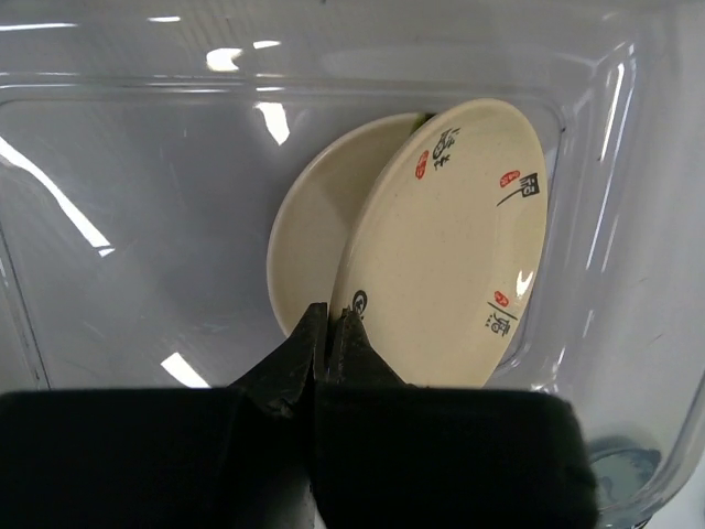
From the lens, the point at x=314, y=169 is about 210 mm away.
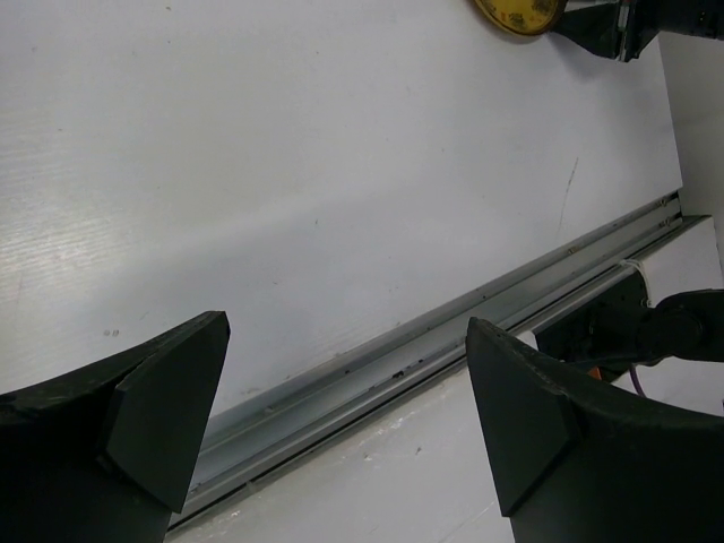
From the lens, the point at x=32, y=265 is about 267 mm away.
